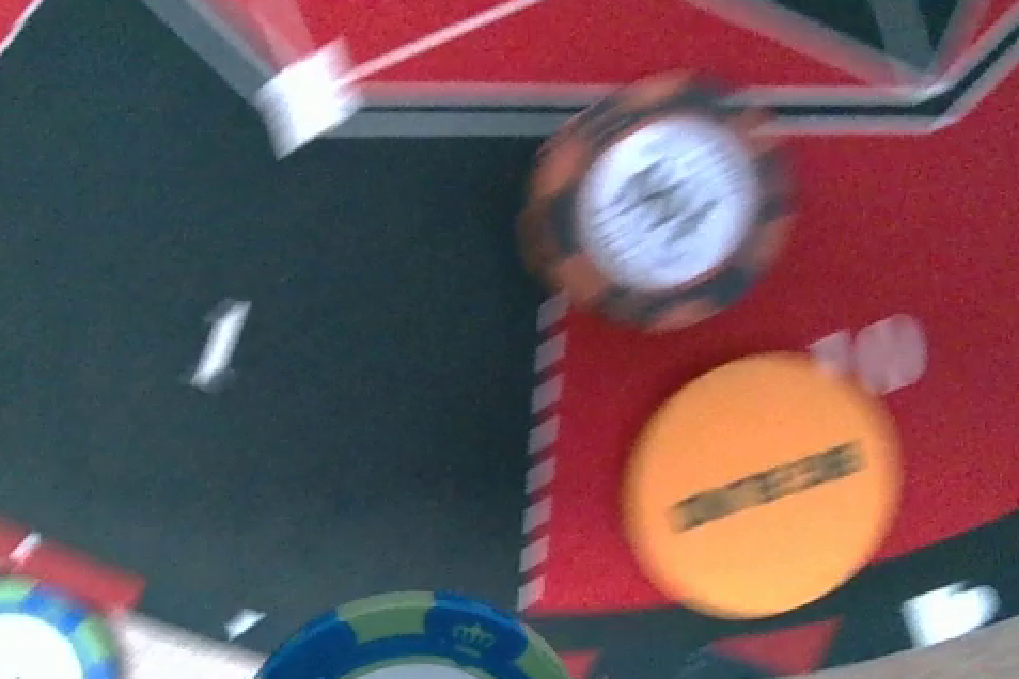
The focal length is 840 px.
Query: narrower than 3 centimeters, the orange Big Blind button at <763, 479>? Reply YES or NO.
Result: NO
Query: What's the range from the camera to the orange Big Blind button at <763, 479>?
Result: 15.3 centimeters
